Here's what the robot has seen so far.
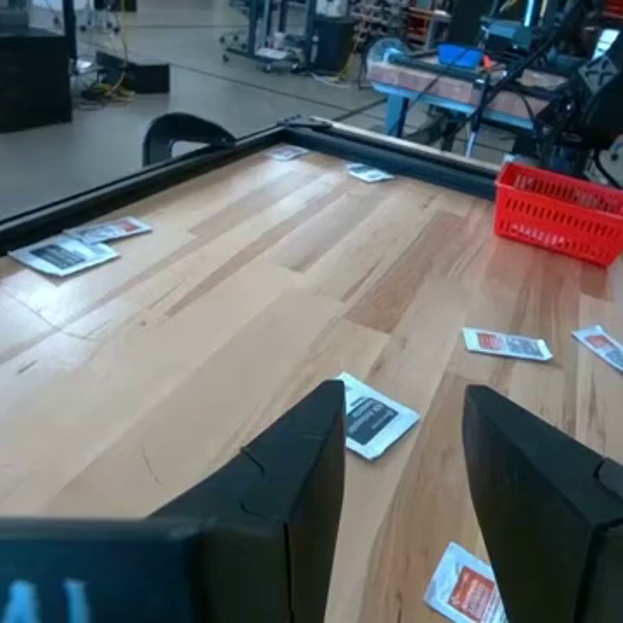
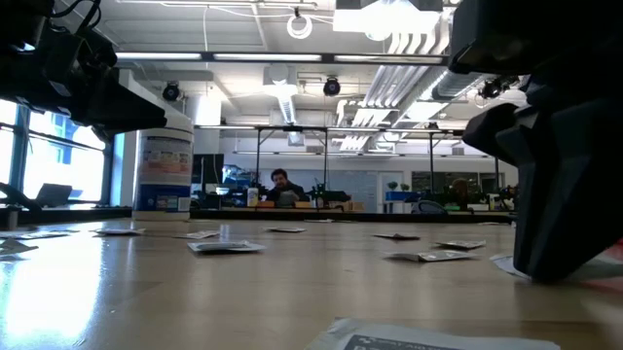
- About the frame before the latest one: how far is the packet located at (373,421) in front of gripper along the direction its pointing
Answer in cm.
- 18.7 cm
